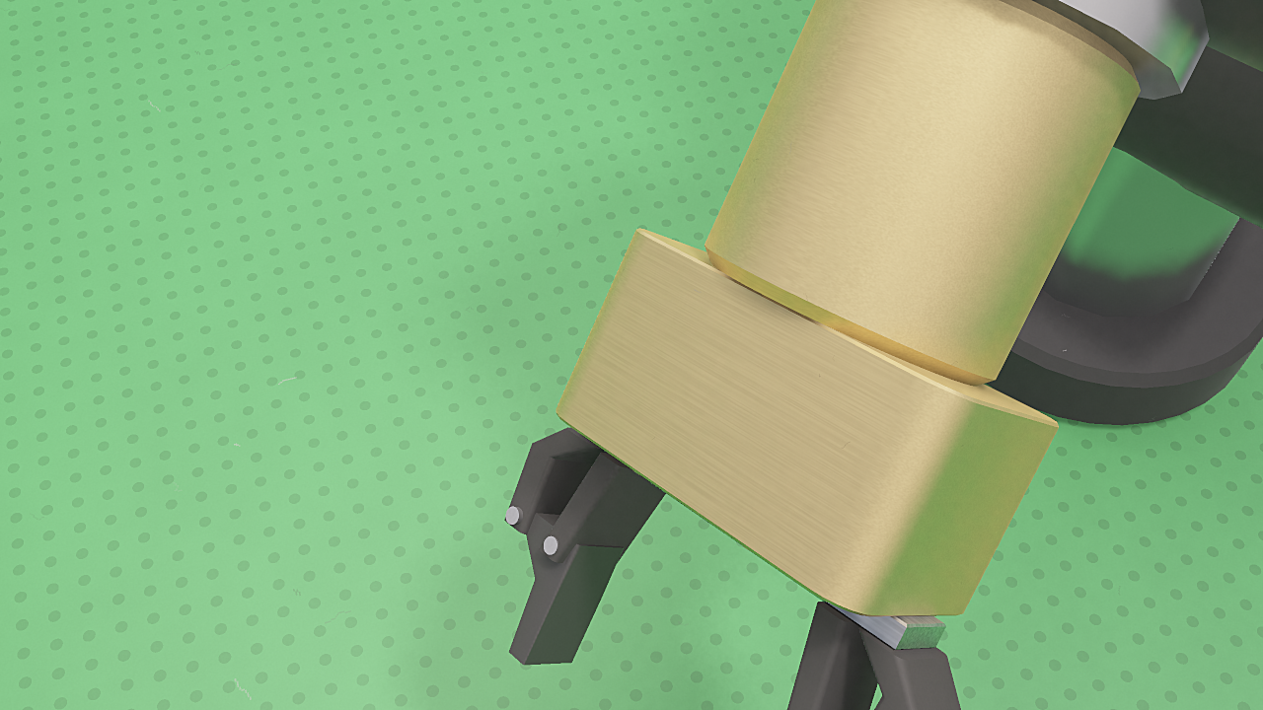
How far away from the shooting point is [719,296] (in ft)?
0.90

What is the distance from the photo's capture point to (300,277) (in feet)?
1.82

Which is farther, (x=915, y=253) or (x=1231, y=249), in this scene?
(x=1231, y=249)

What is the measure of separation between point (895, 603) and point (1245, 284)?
1.096ft

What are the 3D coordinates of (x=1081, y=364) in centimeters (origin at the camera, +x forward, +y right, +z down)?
(49.4, 17.1, 0.4)

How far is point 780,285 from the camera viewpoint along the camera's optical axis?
258mm

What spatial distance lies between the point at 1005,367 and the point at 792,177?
0.28 meters

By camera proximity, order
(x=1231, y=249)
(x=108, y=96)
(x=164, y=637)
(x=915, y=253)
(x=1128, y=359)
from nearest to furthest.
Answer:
(x=915, y=253), (x=164, y=637), (x=1128, y=359), (x=1231, y=249), (x=108, y=96)

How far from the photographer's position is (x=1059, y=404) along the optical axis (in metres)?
0.51

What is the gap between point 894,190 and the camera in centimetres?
25.0

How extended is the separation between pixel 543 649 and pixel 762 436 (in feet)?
0.31

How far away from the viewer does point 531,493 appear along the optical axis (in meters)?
0.32

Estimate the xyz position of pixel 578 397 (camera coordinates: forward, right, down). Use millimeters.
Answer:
(294, -12, 10)

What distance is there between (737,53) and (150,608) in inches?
14.62

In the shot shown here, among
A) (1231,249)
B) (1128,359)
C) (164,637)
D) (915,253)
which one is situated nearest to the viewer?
(915,253)

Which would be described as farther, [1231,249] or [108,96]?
[108,96]

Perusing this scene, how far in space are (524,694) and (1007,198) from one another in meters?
0.27

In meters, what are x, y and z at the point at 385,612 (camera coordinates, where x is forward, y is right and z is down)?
(0.469, -0.089, 0.093)

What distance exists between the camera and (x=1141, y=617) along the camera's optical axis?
47.3 centimetres

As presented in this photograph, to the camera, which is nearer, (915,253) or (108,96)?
(915,253)

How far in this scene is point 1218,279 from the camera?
518 millimetres

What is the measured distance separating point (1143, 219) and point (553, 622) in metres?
0.27

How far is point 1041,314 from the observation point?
507mm
